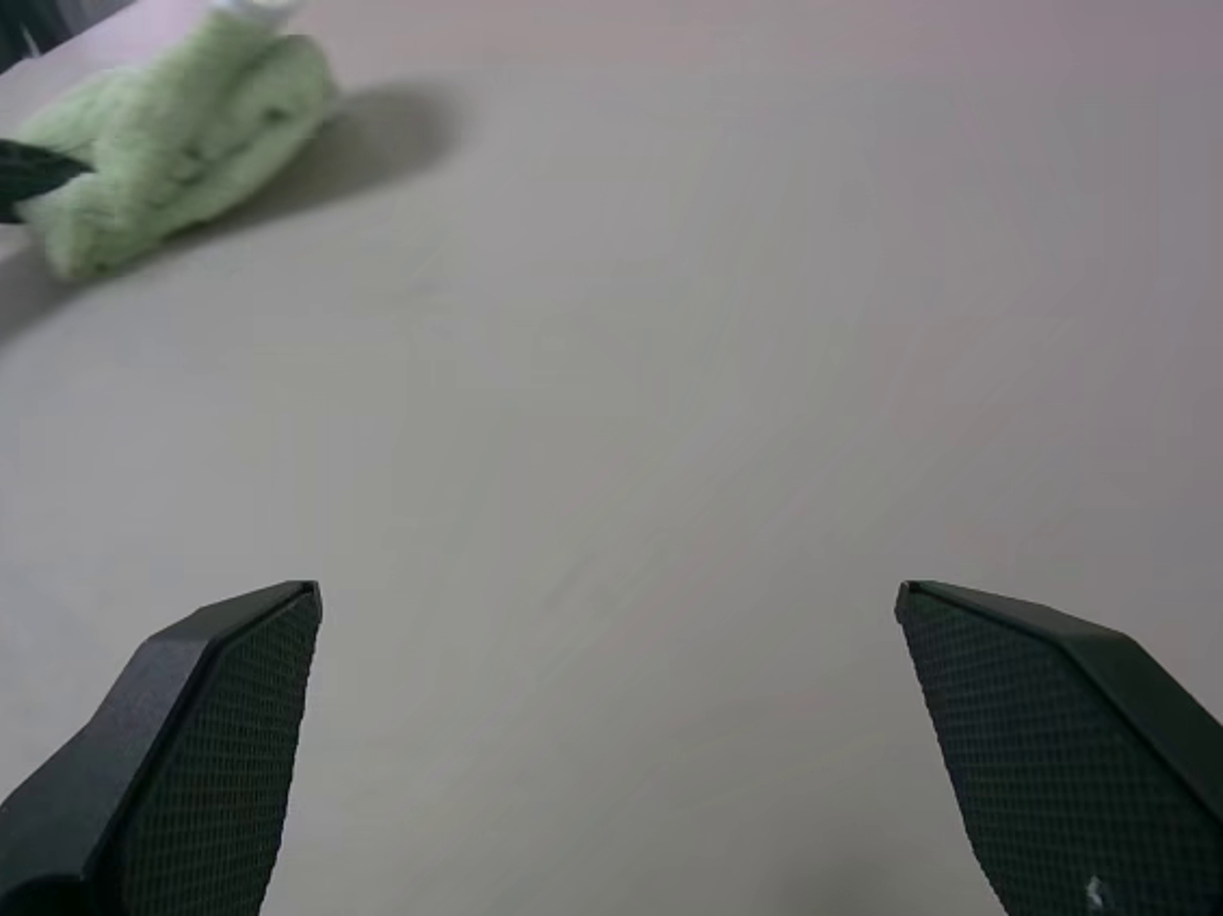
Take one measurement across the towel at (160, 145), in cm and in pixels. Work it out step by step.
Actual span ≈ 14.1 cm
Opposite edges: (27, 225), (322, 48)
Span in the image = sqrt((322 - 27)^2 + (225 - 48)^2) = 344 px
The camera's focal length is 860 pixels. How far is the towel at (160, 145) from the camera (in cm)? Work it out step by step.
Distance = focal length * actual span / span in the image = 860 * 14.1 / 344 = 35.2 cm
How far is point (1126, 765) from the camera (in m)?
0.07
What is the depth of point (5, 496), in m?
0.26
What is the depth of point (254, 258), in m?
0.33
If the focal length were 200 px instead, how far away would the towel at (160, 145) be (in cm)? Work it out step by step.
Distance = focal length * actual span / span in the image = 200 * 14.1 / 344 = 8.2 cm
